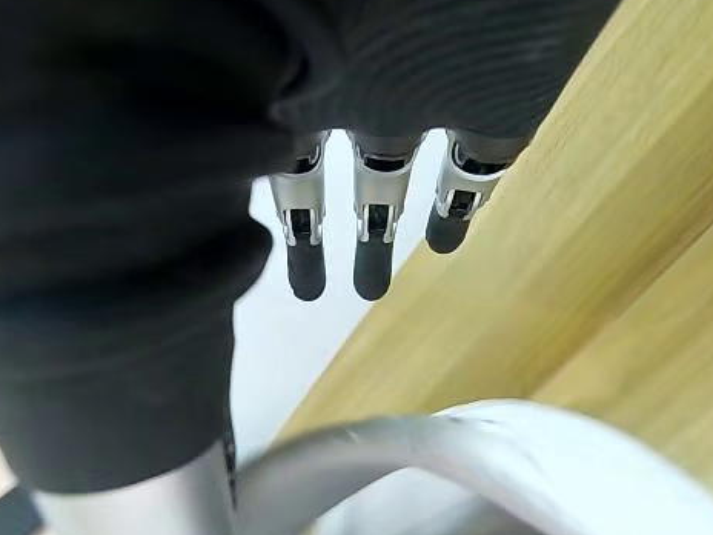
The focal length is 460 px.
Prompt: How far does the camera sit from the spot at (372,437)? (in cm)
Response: ~14 centimetres.

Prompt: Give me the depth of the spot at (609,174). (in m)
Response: ~0.15 metres.

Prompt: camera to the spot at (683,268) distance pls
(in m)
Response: ~0.15 metres.

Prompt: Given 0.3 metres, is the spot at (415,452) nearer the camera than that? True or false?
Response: True.

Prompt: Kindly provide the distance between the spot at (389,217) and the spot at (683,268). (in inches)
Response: ~4 inches.

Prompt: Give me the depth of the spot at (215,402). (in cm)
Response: ~6 centimetres.

